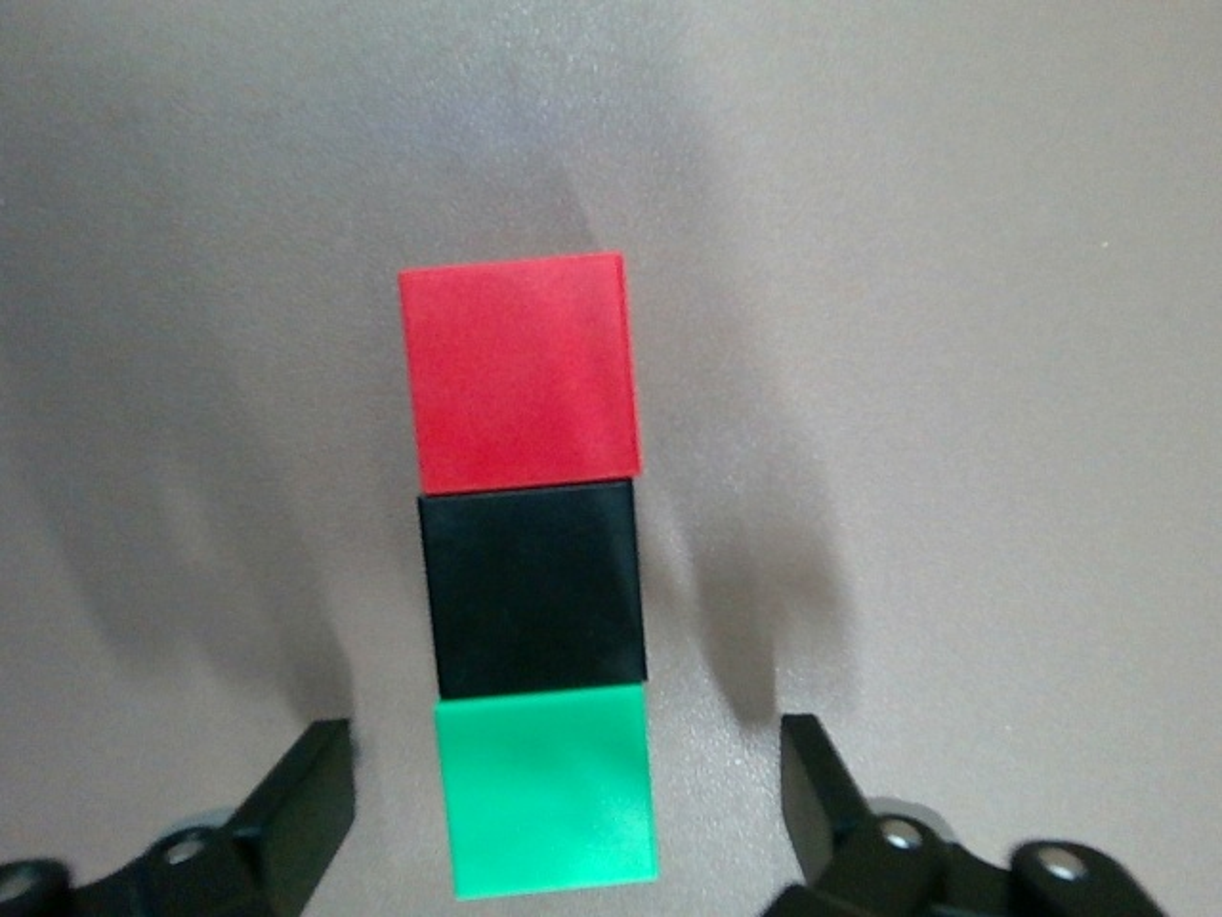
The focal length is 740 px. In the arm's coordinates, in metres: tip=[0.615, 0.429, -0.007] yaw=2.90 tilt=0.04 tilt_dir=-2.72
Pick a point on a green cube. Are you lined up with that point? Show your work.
Green cube: at (550, 788)
Spot straight below the gripper: (567, 730)
Gap right in the picture ~ -0.002 m
Gap up in the picture ~ 0.011 m (measured parallel to the ground, though from here the point appears below the landing spot)
Picture right, in the arm's axes = (cos(yaw), sin(yaw)) = (cos(2.90), sin(2.90)) = (-0.971, 0.239)
Picture up, in the arm's axes = (-sin(yaw), cos(yaw)) = (-0.239, -0.971)
Move = gap right * picture right + gap up * picture up = -0.002 * (-0.971, 0.239) + 0.011 * (-0.239, -0.971) = (-0.001, -0.011) m
Goal = tip + move = (0.615, 0.429) + (-0.001, -0.011) = (0.614, 0.418) m
Distance to move = sqrt((-0.001)**2 + (-0.011)**2) = 0.011 m
Lined up (within 0.02 m)? 0.011 < 0.02, so yes
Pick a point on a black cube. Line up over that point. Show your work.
Black cube: at (531, 591)
Spot straight below the gripper: (567, 730)
Gap right in the picture ~ -0.004 m
Gap up in the picture ~ 0.044 m
Picture right, in the arm's axes = (cos(yaw), sin(yaw)) = (cos(2.90), sin(2.90)) = (-0.971, 0.239)
Picture up, in the arm's axes = (-sin(yaw), cos(yaw)) = (-0.239, -0.971)
Move = gap right * picture right + gap up * picture up = -0.004 * (-0.971, 0.239) + 0.044 * (-0.239, -0.971) = (-0.007, -0.044) m
Goal = tip + move = (0.615, 0.429) + (-0.007, -0.044) = (0.608, 0.385) m
Distance to move = sqrt((-0.007)**2 + (-0.044)**2) = 0.045 m
Lined up to begin with (within 0.02 m)? 0.045 >= 0.02, so no
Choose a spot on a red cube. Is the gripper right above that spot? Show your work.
Red cube: at (520, 373)
Spot straight below the gripper: (567, 730)
Gap right in the picture ~ -0.005 m
Gap up in the picture ~ 0.078 m
Picture right, in the arm's axes = (cos(yaw), sin(yaw)) = (cos(2.90), sin(2.90)) = (-0.971, 0.239)
Picture up, in the arm's axes = (-sin(yaw), cos(yaw)) = (-0.239, -0.971)
Move = gap right * picture right + gap up * picture up = -0.005 * (-0.971, 0.239) + 0.078 * (-0.239, -0.971) = (-0.014, -0.077) m
Goal = tip + move = (0.615, 0.429) + (-0.014, -0.077) = (0.601, 0.352) m
Distance to move = sqrt((-0.014)**2 + (-0.077)**2) = 0.078 m
Lined up (within 0.02 m)? 0.078 >= 0.02, so no
